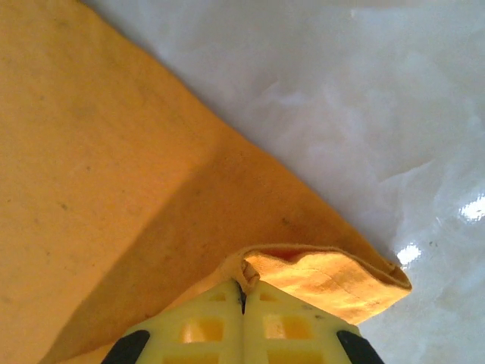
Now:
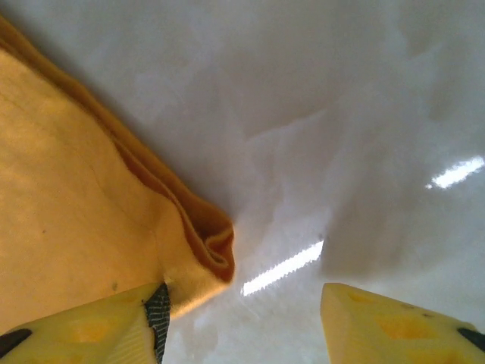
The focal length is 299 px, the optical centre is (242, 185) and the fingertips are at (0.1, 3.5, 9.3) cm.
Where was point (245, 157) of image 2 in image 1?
[378, 193]
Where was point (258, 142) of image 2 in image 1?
[387, 183]
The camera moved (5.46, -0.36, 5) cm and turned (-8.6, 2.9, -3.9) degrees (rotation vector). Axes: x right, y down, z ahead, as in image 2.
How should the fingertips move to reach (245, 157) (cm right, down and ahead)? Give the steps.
In image 1: (378, 193)
Lens distortion: small
Corrected for the turn = (378, 193) rotated by (8.6, -2.9, 3.9) degrees = (361, 157)
Shift in x = 361 - 245 = 116 px
Pixels from centre = 361 - 242 = 119 px
Depth = (focal length * move right - pixels from centre * move ahead) / shift = (299 * 5.46 - 119 * 5) / 116 = (1632.54 - 595) / 116 = 1037.54 / 116 = 8.9 cm
Right of the camera = (x - centre x) * depth / focal length = (245 - 242) * 8.9 / 299 = 0.1 cm
Down from the camera = (y - centre y) * depth / focal length = (157 - 185) * 8.9 / 299 = -0.8 cm
From the fingertips = (right, down, depth) - fingertips = (0.1, -0.8, 8.9) - (0.1, 3.5, 9.3) = (0.0, -4.3, -0.4) cm
If I closed now, would that point be between the fingertips? no
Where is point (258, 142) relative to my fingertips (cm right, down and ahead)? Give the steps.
In image 1: (387, 183)
Lens distortion: small
Corrected for the turn = (387, 183) rotated by (8.6, -2.9, 3.9) degrees = (371, 148)
Shift in x = 371 - 258 = 113 px
Pixels from centre = 371 - 242 = 129 px
Depth = (focal length * move right - pixels from centre * move ahead) / shift = (299 * 5.46 - 129 * 5) / 113 = (1632.54 - 645) / 113 = 987.54 / 113 = 8.7 cm
Right of the camera = (x - centre x) * depth / focal length = (258 - 242) * 8.7 / 299 = 0.5 cm
Down from the camera = (y - centre y) * depth / focal length = (142 - 185) * 8.7 / 299 = -1.3 cm
From the fingertips = (right, down, depth) - fingertips = (0.5, -1.3, 8.7) - (0.1, 3.5, 9.3) = (0.4, -4.8, -0.6) cm
If I closed now, would that point be between the fingertips? no
